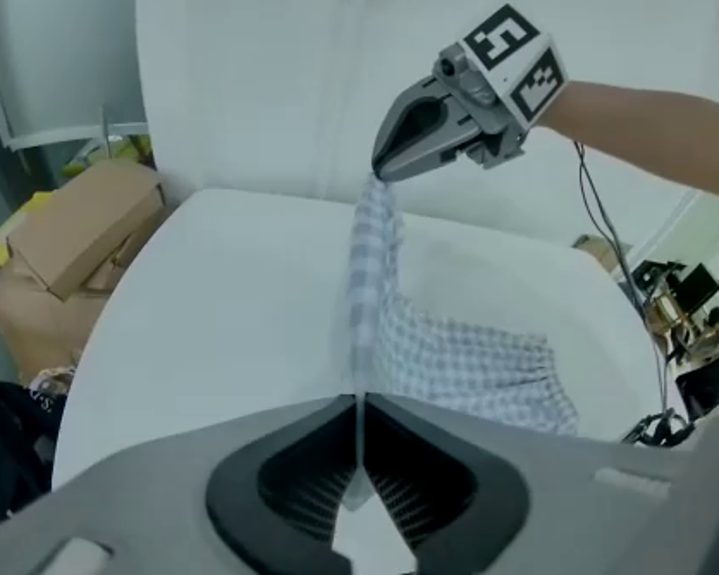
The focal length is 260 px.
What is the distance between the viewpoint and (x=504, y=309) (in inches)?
17.40

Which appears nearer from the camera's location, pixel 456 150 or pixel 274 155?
pixel 456 150

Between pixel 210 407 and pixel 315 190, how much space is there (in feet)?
1.582

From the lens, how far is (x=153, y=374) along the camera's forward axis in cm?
25.9

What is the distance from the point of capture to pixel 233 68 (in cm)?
34.1

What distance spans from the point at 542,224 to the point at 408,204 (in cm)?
54.7

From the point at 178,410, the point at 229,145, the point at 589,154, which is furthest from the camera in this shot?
the point at 589,154

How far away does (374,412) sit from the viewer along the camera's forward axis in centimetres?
9.9

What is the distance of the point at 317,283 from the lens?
0.397 meters

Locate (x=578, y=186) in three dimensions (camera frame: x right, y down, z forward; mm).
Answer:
(733, -324, 673)

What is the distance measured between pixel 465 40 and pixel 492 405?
41.1cm

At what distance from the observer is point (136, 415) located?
0.226m

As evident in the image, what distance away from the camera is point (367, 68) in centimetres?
38.5

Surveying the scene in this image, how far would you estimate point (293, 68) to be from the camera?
36.6 cm

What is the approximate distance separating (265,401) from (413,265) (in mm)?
327

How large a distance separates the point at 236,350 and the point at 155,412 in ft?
0.394

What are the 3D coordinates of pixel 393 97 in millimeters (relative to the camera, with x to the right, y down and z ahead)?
(66, -375, 435)

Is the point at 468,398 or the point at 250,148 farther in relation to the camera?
the point at 250,148

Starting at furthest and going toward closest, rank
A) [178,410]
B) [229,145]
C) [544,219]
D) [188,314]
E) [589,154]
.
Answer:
[544,219], [589,154], [229,145], [188,314], [178,410]

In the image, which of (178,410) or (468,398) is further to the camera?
(468,398)

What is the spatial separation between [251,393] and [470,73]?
0.392m

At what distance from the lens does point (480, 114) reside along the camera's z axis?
18.3cm

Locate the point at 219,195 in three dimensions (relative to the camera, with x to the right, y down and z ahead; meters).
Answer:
(-0.293, -0.188, 0.484)
